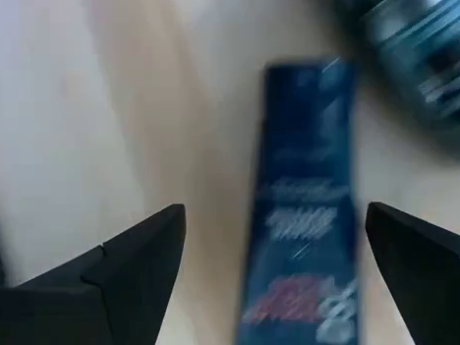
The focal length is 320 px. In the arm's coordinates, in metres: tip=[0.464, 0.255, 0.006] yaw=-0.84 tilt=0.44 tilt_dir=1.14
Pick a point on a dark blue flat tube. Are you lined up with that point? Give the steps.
Dark blue flat tube: at (304, 257)
Where the gripper would land: (284, 221)
Error right in the image ≈ 0.007 m
Error up in the image ≈ -0.010 m
Image right, in the arm's axes = (cos(yaw), sin(yaw)) = (cos(-0.84), sin(-0.84)) = (0.667, -0.745)
Image up, in the arm's axes = (-sin(yaw), cos(yaw)) = (0.745, 0.667)
Move = error right · image right + error up · image up = 0.007 · (0.667, -0.745) + (-0.010) · (0.745, 0.667) = (-0.003, -0.012) m
New position = tip + move = (0.464, 0.255) + (-0.003, -0.012) = (0.461, 0.243) m
Length of the move = √((-0.003)² + (-0.012)²) = 0.012 m
Lined up (within 0.02 m)? 0.012 < 0.02, so yes
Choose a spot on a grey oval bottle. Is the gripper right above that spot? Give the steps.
Grey oval bottle: at (452, 70)
Where the gripper would land: (284, 221)
Error right in the image ≈ 0.047 m
Error up in the image ≈ 0.043 m
Image right, in the arm's axes = (cos(yaw), sin(yaw)) = (cos(-0.84), sin(-0.84)) = (0.667, -0.745)
Image up, in the arm's axes = (-sin(yaw), cos(yaw)) = (0.745, 0.667)
Move = error right · image right + error up · image up = 0.047 · (0.667, -0.745) + 0.043 · (0.745, 0.667) = (0.063, -0.006) m
New position = tip + move = (0.464, 0.255) + (0.063, -0.006) = (0.527, 0.249) m
Length of the move = √(0.063² + (-0.006)²) = 0.063 m
Lined up (within 0.02 m)? 0.063 ≥ 0.02, so no
